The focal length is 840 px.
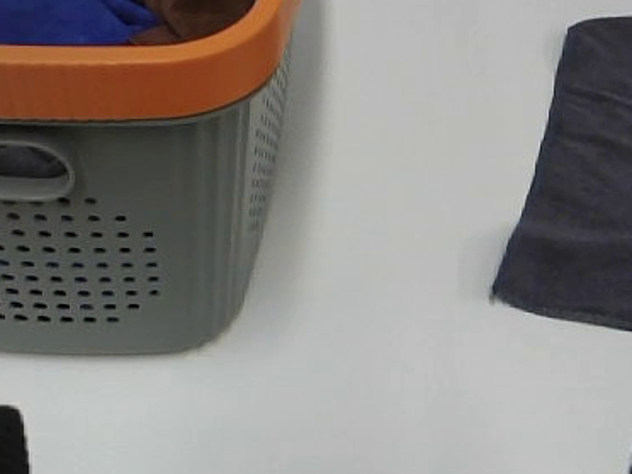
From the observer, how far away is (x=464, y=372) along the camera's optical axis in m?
0.43

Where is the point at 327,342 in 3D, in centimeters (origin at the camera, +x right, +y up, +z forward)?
(0.6, -5.6, 44.1)

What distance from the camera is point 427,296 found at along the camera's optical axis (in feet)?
1.53

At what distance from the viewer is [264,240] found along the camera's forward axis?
0.48m

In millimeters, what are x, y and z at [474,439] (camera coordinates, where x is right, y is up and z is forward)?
(78, -99, 409)

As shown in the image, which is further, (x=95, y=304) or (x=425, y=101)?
(x=425, y=101)

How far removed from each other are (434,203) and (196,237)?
0.20m

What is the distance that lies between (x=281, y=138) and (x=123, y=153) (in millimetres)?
239

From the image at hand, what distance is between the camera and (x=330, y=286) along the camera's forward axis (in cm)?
46.6

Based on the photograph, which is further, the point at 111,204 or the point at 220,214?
the point at 220,214

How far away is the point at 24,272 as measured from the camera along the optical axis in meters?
0.36

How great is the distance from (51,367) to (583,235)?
31.2 centimetres

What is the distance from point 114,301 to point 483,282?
0.686ft

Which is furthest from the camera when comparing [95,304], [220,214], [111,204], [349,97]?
[349,97]

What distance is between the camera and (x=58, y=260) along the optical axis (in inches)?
14.05

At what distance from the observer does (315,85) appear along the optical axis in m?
0.58

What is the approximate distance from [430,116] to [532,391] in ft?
0.72

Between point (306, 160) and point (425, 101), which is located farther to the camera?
point (425, 101)

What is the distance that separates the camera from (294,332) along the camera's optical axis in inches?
17.45

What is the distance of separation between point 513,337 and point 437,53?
0.26 meters

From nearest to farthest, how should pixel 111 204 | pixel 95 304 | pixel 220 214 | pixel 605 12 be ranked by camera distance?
pixel 111 204 < pixel 220 214 < pixel 95 304 < pixel 605 12

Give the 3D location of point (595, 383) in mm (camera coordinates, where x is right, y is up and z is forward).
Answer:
(146, -76, 437)

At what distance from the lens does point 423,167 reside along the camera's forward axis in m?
0.54
